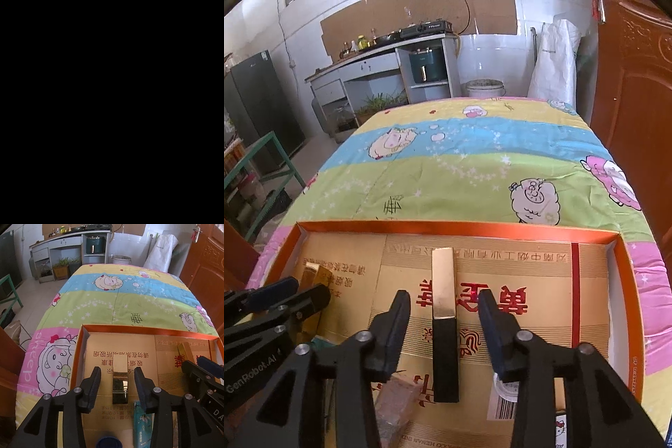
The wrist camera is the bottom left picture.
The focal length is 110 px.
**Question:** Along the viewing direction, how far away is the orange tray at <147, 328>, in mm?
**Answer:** 151 millimetres.

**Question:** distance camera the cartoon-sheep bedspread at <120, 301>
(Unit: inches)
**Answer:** 9.2 inches.

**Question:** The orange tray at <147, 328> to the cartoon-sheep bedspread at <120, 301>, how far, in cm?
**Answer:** 11.2 centimetres.

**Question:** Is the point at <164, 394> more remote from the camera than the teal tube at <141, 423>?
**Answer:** No.

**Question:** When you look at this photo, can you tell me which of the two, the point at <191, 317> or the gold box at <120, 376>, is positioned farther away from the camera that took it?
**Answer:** The point at <191, 317>.

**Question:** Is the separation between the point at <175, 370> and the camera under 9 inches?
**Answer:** Yes.

